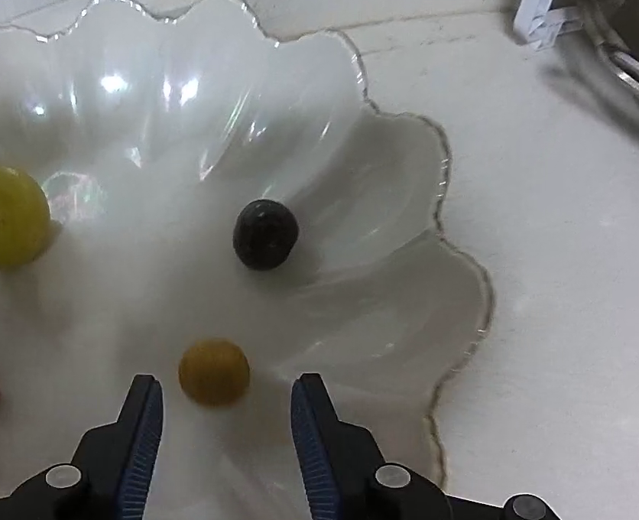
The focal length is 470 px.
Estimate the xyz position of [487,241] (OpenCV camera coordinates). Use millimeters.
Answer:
(86, -9, 231)

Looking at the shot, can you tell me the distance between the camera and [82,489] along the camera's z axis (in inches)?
2.63

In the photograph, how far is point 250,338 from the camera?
0.613 ft

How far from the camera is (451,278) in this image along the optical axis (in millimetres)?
148

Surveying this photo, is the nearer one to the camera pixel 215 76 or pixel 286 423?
pixel 286 423

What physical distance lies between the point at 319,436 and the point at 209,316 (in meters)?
0.11

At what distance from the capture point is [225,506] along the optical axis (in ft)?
0.49

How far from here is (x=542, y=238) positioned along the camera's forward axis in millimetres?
235

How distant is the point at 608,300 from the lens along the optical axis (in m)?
0.22

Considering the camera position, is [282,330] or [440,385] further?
[282,330]

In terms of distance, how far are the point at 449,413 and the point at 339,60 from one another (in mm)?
154

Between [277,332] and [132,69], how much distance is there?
0.483 feet

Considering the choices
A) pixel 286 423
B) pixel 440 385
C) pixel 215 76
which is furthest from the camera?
pixel 215 76

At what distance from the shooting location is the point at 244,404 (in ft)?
0.57

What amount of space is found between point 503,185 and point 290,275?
0.14 metres

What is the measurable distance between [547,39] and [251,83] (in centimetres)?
25.7

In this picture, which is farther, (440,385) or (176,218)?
(176,218)

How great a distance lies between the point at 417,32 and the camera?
0.31m

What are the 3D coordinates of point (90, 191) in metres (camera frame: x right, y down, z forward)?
(-0.113, -0.035, 0.213)

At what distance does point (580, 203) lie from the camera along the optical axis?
25.0cm

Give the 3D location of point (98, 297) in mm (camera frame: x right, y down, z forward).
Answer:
(-96, 17, 191)

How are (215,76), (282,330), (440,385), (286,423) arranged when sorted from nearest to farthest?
(440,385) → (286,423) → (282,330) → (215,76)

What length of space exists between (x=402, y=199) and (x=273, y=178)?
0.216 feet
